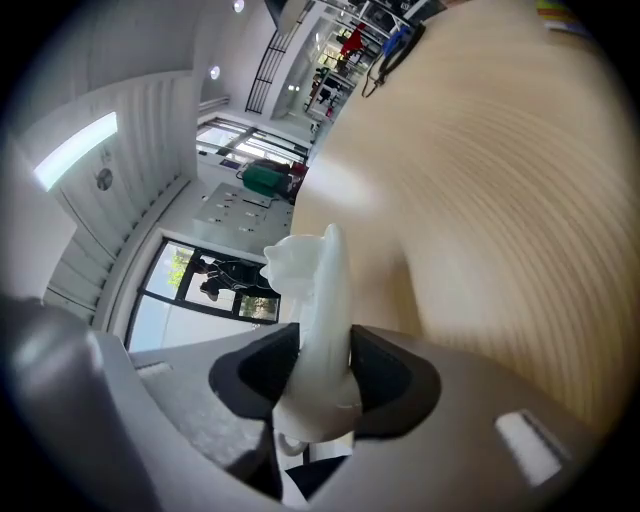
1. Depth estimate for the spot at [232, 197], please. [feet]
6.3 feet
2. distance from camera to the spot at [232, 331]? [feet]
5.7 feet
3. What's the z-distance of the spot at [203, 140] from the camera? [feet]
9.8 feet
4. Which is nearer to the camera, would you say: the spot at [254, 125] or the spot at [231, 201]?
the spot at [231, 201]
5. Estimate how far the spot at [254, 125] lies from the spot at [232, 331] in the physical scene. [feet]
19.9 feet
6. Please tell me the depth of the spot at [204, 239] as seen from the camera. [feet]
6.0 feet
